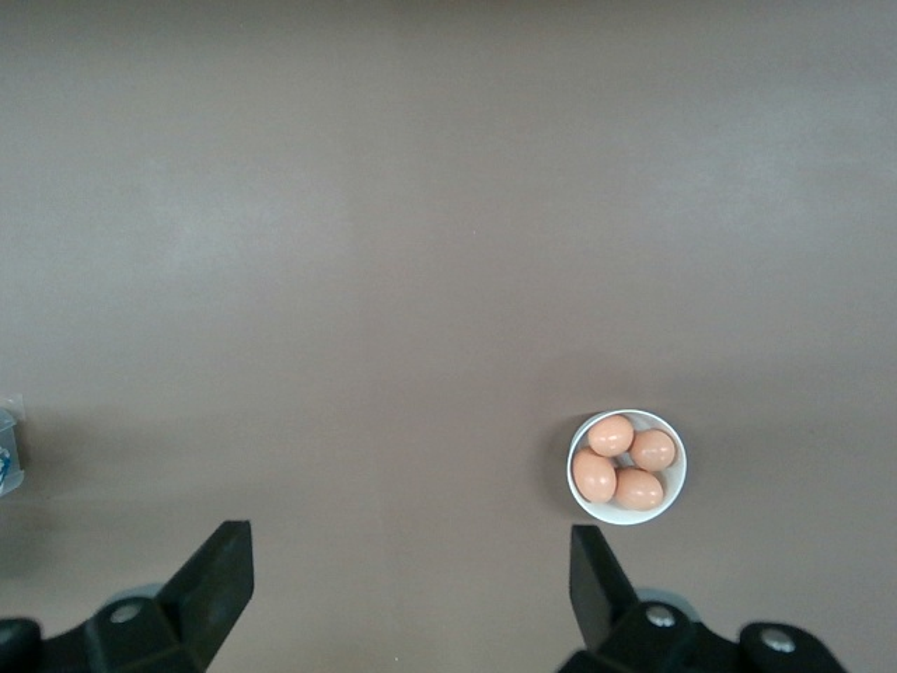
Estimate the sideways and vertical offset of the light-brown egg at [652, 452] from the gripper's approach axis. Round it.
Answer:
21 centimetres to the right; 9 centimetres down
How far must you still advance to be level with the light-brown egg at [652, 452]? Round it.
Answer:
36 centimetres
